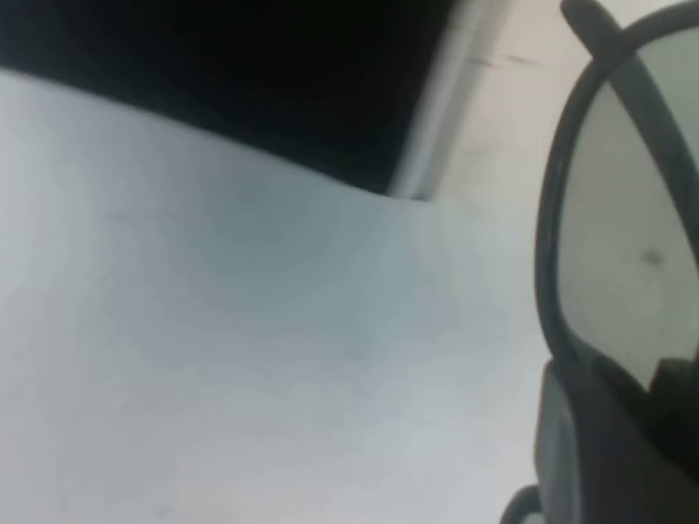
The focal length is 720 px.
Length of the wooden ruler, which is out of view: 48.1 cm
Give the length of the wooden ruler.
The wooden ruler is 48.1 cm long.
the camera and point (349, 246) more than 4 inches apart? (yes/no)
yes
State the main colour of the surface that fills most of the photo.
Whitish, pale grey
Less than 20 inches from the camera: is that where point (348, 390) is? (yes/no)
yes
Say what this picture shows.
A blurry close-up of a pale surface with a black, straight-edged object with a light side at the top and a dark looped piece at the right edge.
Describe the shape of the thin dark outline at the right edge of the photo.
A rounded, elongated loop
